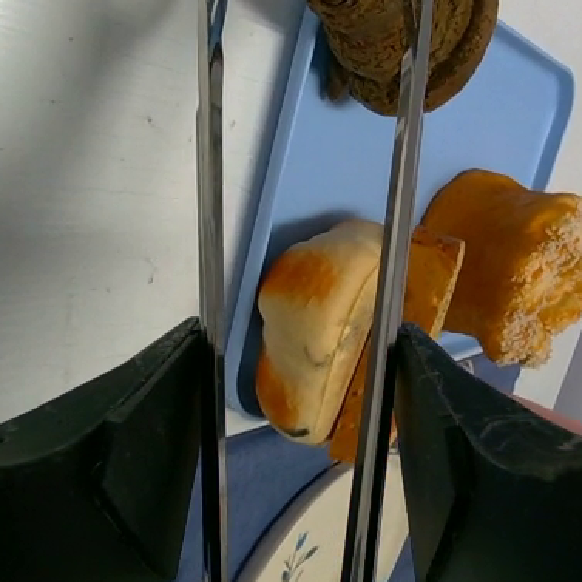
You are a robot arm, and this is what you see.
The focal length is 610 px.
(1) Which vertical direction in the frame gets the blue tray at (x=504, y=127) over to the bread slice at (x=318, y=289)?
Solution: Down.
(2) Is the blue tray at (x=504, y=127) to the right of the parallel jaws? Return a boolean.
Solution: True
(3) right or left: where does the blue tray at (x=504, y=127) have to go to get to the bread slice?
Solution: Left.
(4) depth check: moving the bread slice to the blue tray at (x=504, y=127), does it go closer to the camera or farther from it?
Solution: Farther.
